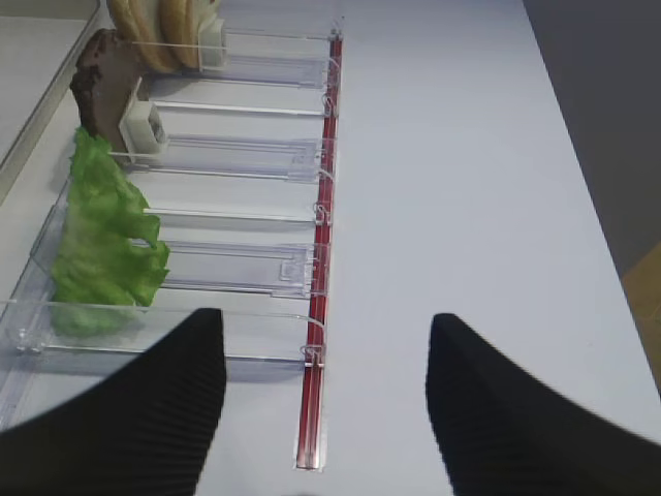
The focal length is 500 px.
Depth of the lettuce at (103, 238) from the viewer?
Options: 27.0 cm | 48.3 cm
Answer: 27.0 cm
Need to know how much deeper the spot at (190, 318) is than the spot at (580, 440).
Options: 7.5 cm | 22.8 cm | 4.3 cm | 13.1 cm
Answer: 4.3 cm
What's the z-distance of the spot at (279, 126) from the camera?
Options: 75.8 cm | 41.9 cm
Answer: 41.9 cm
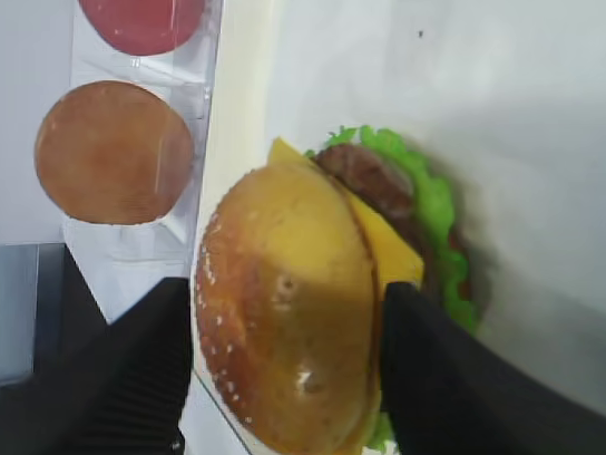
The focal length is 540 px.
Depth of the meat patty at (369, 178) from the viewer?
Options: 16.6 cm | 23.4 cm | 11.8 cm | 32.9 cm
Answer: 16.6 cm
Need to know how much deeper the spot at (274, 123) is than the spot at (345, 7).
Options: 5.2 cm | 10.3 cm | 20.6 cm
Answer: 5.2 cm
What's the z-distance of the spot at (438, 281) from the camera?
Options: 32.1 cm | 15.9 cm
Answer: 15.9 cm
